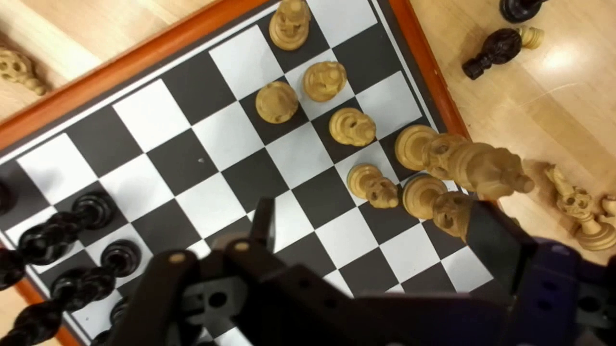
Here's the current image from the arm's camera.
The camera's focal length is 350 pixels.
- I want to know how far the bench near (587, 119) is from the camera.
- 0.313 meters
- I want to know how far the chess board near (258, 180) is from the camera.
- 0.274 meters
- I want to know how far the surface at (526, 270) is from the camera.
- 0.097 meters
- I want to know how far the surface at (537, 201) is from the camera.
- 0.322 meters
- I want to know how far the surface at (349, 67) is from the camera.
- 0.264 meters
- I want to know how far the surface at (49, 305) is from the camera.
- 0.229 meters
